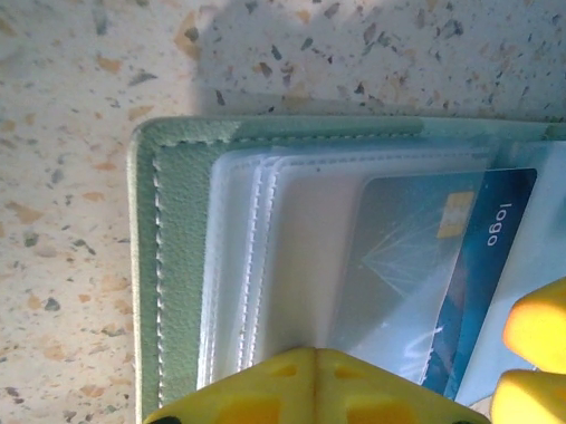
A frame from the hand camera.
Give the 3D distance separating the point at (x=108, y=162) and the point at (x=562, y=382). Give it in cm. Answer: 9.3
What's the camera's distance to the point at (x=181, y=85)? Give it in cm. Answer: 6.6
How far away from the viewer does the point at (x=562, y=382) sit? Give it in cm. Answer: 8.3
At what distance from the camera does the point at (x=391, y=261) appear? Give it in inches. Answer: 3.6
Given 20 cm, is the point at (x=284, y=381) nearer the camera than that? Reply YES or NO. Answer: YES.
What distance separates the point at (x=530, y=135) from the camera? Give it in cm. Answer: 10.2
